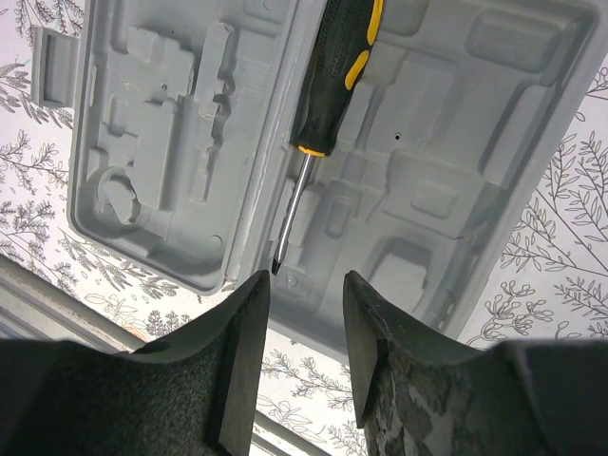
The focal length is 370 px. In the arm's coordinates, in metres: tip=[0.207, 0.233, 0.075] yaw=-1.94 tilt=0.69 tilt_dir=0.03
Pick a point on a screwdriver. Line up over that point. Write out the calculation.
Screwdriver: pixel (347, 33)
Spot straight below the gripper: (345, 236)
Error right in the picture ~ 0.006 m
Error up in the picture ~ 0.100 m
Picture right, in the arm's axes = (cos(yaw), sin(yaw)) = (cos(-1.94), sin(-1.94)) = (-0.361, -0.933)
Picture up, in the arm's axes = (-sin(yaw), cos(yaw)) = (0.933, -0.361)
Move = error right * picture right + error up * picture up = 0.006 * (-0.361, -0.933) + 0.100 * (0.933, -0.361) = (0.091, -0.042) m
New position = tip + move = (0.207, 0.233) + (0.091, -0.042) = (0.298, 0.191) m
Distance to move = sqrt(0.091**2 + (-0.042)**2) = 0.100 m
Lined up to begin with (within 0.02 m)? 0.100 >= 0.02, so no
